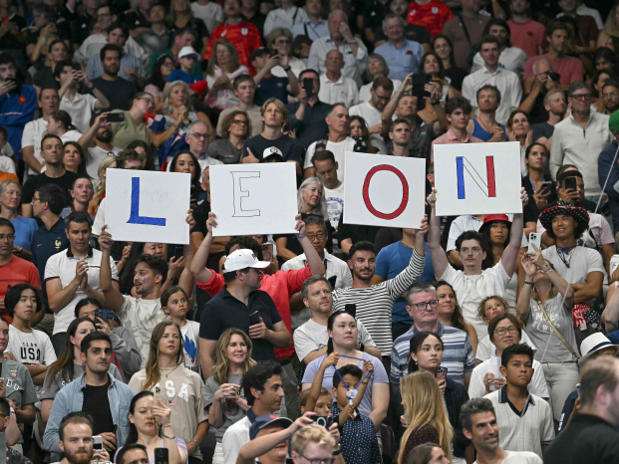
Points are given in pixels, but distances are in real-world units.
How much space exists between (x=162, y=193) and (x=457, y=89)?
9661 millimetres

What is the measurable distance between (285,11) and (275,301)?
12897mm

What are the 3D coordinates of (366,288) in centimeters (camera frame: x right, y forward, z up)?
(44, 1658, -44)

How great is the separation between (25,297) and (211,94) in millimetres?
9335

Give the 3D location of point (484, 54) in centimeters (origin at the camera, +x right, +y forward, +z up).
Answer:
(207, 2536, 210)

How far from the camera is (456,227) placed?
1911 cm

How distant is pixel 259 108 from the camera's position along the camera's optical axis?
24.4 metres

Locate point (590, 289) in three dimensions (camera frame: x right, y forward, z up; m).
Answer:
(2.26, 17.22, -0.46)

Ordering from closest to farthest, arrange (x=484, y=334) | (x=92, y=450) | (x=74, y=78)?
(x=92, y=450) → (x=484, y=334) → (x=74, y=78)

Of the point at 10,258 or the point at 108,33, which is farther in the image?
the point at 108,33

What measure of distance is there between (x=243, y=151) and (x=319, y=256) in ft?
14.5

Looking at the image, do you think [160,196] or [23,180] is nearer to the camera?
[160,196]

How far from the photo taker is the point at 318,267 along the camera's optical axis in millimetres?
16641

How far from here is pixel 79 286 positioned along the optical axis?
16810mm

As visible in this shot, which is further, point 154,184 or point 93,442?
point 154,184

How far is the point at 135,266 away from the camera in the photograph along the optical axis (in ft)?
58.9

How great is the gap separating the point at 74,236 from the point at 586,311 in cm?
415

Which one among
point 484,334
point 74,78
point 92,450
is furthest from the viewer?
point 74,78

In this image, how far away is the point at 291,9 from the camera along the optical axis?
95.2ft

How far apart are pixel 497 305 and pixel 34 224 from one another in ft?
17.0

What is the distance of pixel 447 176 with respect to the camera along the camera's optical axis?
17189 mm

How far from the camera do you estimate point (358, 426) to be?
13383 millimetres

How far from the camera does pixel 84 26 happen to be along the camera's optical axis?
96.5 ft
